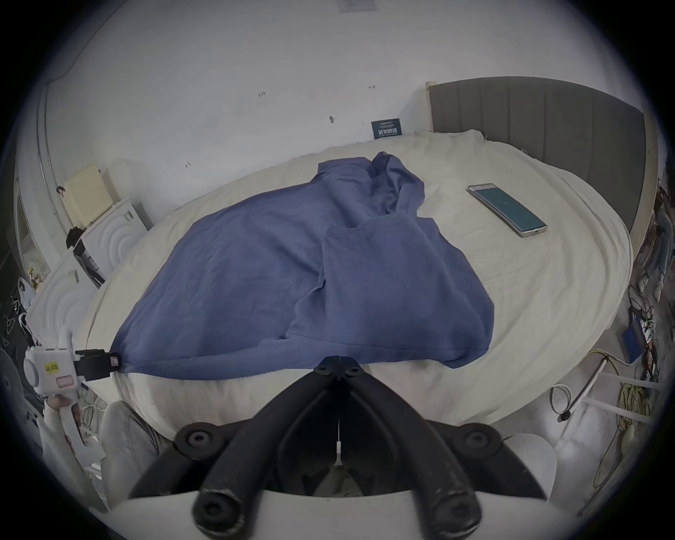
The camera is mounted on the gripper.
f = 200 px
Input: Which is closest to the camera between point 211,182 and point 293,271?
Output: point 293,271
Input: Which has the larger distance to the camera, point 311,214 or point 269,440?
Output: point 311,214
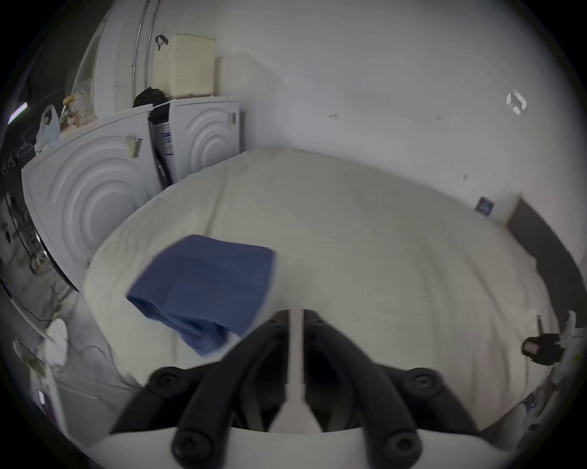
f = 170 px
Input: Which is closest to the camera between point 337,199 and point 367,100?
Output: point 337,199
Input: Which has the larger distance to the camera, point 215,268 or point 325,148?
Output: point 325,148
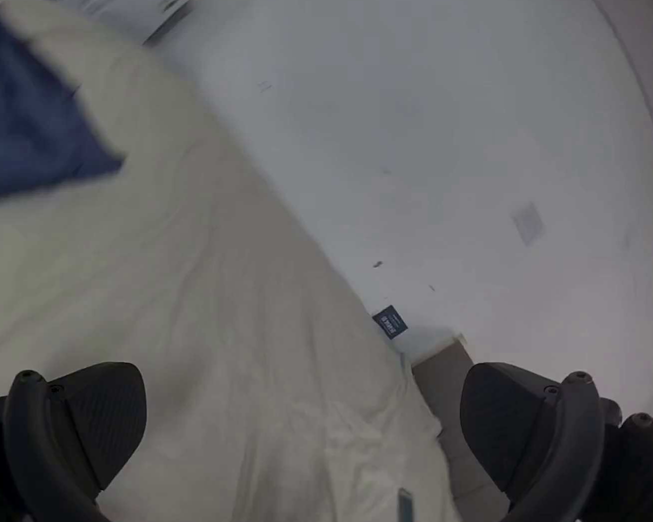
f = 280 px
Input: Which is closest to the camera between point 217,85 and point 53,156?
Output: point 53,156
Input: Which has the larger distance to the camera, point 151,332 or point 245,143?
Output: point 245,143
